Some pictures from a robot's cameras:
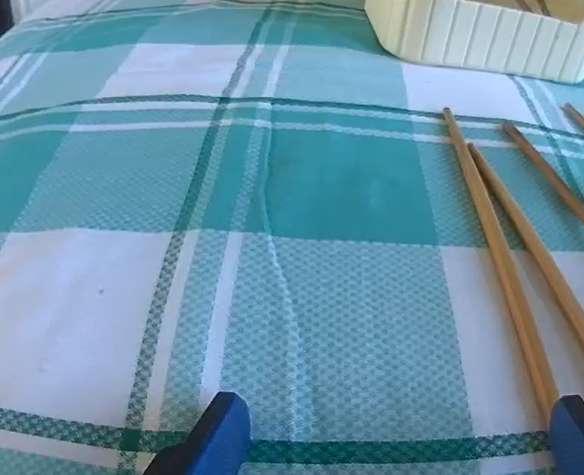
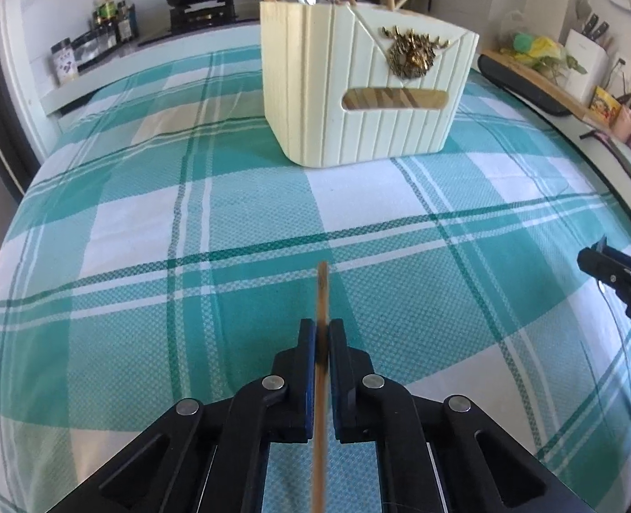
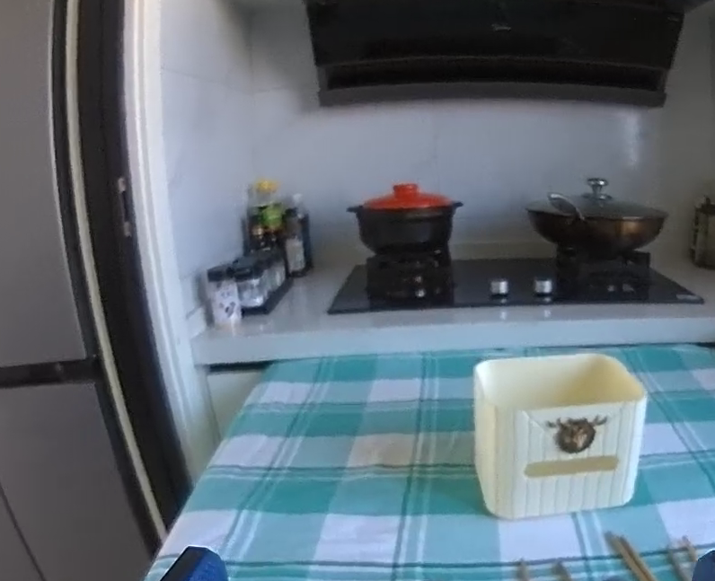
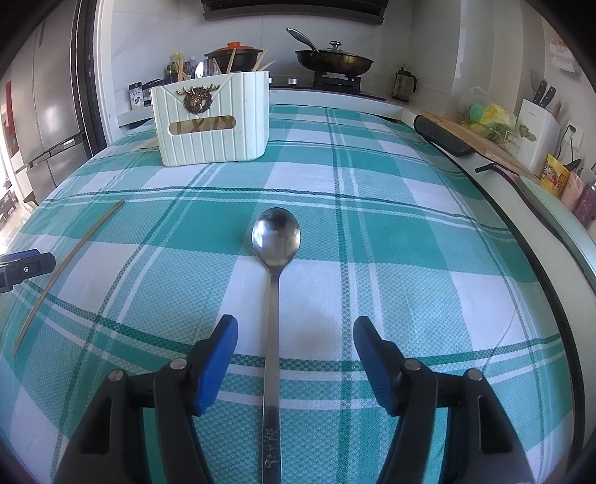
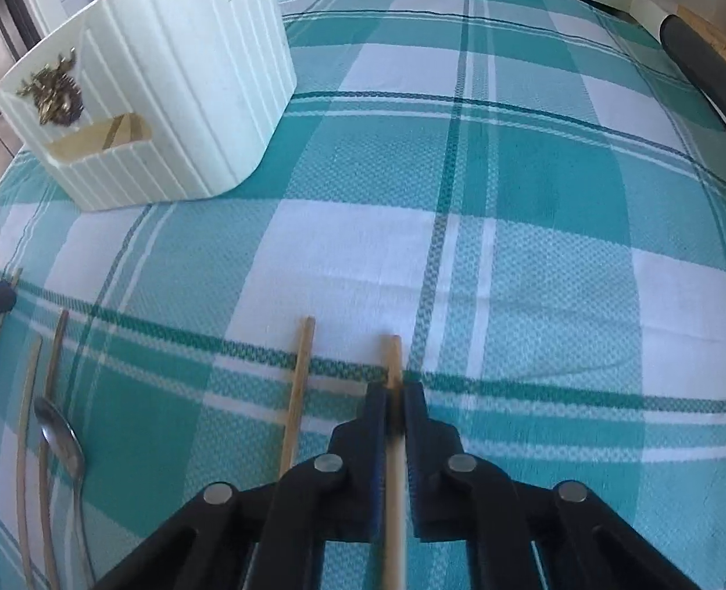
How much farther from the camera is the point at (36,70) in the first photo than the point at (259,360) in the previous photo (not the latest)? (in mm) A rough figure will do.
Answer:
165
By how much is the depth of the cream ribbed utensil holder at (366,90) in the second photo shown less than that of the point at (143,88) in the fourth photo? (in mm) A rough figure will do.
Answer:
408
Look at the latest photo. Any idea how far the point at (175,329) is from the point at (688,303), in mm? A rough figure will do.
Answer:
247
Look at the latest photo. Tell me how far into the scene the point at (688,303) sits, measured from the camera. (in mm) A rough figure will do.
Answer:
121
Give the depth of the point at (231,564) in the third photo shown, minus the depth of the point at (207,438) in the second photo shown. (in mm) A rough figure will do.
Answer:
418
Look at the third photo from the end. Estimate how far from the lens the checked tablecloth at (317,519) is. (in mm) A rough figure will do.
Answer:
539
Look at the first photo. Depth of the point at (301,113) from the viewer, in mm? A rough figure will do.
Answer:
230
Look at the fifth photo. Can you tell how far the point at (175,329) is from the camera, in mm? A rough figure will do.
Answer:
147
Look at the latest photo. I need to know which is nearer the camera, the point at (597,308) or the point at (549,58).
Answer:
point at (597,308)
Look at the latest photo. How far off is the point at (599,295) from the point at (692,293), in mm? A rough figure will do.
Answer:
64
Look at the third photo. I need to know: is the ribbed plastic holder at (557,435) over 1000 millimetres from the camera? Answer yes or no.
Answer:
no
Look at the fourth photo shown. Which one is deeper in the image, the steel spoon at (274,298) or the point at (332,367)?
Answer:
steel spoon at (274,298)
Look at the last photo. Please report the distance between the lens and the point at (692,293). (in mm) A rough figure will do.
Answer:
123
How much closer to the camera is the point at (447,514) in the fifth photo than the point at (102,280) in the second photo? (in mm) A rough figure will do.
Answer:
81
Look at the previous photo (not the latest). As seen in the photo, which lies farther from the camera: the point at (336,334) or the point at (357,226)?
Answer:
point at (357,226)
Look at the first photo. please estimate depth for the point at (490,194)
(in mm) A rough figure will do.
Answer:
190
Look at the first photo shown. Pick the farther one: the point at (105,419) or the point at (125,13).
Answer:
point at (125,13)
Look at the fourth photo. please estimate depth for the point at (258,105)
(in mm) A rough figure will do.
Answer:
240
